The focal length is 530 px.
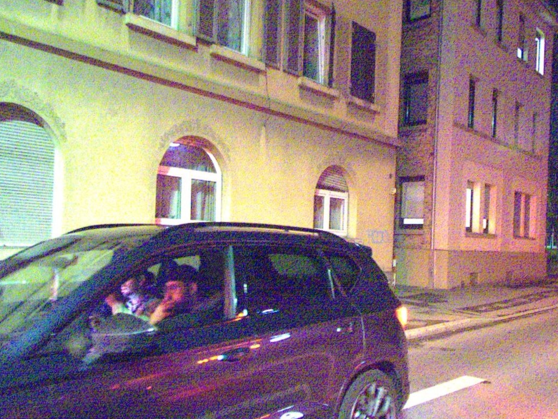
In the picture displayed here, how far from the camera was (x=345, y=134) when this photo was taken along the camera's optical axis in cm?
1212

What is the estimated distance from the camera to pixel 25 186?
7018mm

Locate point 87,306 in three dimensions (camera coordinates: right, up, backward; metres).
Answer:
(-1.32, -0.64, -3.55)

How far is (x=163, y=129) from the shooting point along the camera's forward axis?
8.43m

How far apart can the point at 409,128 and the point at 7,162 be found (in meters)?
12.8

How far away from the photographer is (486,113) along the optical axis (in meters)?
17.7

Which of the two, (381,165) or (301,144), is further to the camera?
(381,165)

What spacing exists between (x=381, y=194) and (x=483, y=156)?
609 centimetres

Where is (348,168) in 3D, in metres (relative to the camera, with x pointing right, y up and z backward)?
(1.55, 0.88, -12.26)

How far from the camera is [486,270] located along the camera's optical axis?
17.6 m

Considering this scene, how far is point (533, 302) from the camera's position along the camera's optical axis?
1355 centimetres

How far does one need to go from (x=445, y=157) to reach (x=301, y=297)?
13373 millimetres

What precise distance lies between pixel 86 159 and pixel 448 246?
11560 mm

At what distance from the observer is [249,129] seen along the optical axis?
9.86 meters

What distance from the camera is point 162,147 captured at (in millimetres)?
8429

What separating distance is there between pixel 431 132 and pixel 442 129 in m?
0.35

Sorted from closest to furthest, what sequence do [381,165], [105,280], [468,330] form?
[105,280], [468,330], [381,165]

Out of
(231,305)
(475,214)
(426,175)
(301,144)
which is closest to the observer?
(231,305)

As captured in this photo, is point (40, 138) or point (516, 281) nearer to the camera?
point (40, 138)

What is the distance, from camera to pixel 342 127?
39.3ft

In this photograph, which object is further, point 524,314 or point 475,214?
point 475,214

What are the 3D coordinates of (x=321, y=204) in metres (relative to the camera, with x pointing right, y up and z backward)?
(0.97, 0.09, -12.37)

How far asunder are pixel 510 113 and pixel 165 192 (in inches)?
571
